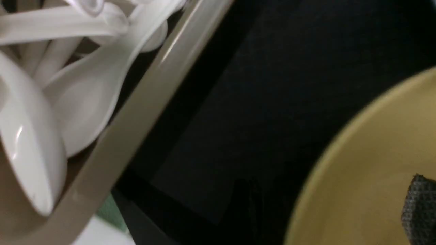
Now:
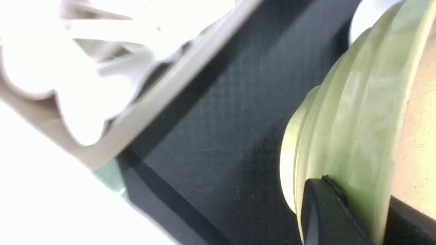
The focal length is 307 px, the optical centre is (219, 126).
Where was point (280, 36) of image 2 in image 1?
out of view
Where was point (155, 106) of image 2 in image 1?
[128, 146]
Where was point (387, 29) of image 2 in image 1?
out of view
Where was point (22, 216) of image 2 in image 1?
out of view
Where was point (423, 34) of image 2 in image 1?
out of view
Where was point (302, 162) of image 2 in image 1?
out of view
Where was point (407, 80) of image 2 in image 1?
out of view
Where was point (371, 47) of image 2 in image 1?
out of view
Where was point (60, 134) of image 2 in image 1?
[9, 199]
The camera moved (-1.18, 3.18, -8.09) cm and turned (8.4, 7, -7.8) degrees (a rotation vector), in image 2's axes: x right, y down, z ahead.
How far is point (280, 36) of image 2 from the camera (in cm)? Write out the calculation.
Same point in image 1: out of view, so can't triangulate
Estimated depth ≈ 30.0 cm
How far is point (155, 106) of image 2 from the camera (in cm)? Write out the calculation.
Same point in image 1: (128, 146)
Lens distortion: small
With the camera's turn undone = (128, 146) rotated by (-8.4, -7, 7.8) degrees = (78, 178)
Shift in x = 78 − 155 = -77 px
Pixels from centre = 78 − 219 = -141 px
Depth = (focal length × move right − pixels from centre × move ahead) / shift = (307 × (-1.18) − (-141) × (-8.09)) / (-77) = (-362.26 − 1140.69) / (-77) = -1502.95 / (-77) = 19.5 cm
